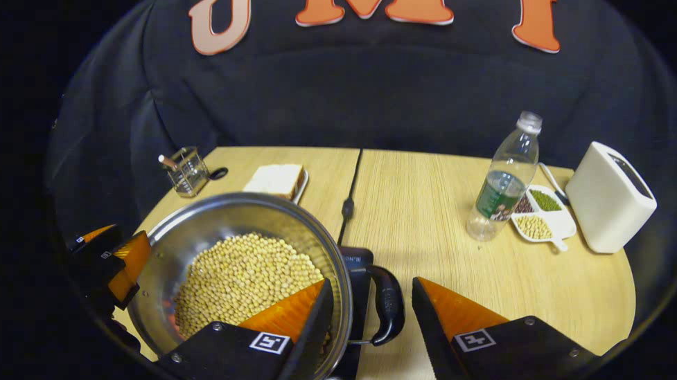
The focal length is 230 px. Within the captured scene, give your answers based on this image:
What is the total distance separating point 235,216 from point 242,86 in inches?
21.40

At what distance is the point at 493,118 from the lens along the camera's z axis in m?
0.49

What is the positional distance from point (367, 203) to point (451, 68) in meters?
0.42

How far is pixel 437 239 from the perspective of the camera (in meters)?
0.35

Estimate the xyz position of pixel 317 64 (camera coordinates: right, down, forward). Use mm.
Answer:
(-63, -371, 513)

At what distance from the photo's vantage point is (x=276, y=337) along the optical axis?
67 millimetres

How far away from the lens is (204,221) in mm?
218

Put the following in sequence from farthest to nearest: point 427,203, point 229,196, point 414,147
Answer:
1. point 414,147
2. point 427,203
3. point 229,196

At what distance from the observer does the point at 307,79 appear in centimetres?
54.7

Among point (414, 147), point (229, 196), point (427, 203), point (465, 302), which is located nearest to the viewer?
point (465, 302)

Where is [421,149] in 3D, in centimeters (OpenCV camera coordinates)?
(24.0, -14.0, 62.8)

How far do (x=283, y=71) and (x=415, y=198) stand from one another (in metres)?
0.50

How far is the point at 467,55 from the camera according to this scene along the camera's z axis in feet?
1.28

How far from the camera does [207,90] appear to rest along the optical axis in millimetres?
573

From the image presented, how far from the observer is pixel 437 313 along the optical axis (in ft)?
0.27

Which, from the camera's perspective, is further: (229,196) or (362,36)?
(362,36)

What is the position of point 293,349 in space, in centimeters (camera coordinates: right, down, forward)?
(-1.9, 6.6, 6.4)

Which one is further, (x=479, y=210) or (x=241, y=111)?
(x=241, y=111)

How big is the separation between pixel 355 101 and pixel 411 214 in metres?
0.37

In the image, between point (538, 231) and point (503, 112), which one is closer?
point (538, 231)

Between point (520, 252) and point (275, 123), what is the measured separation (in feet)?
2.35

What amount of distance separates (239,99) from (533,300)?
87.4 cm

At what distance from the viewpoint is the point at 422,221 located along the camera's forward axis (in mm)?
391
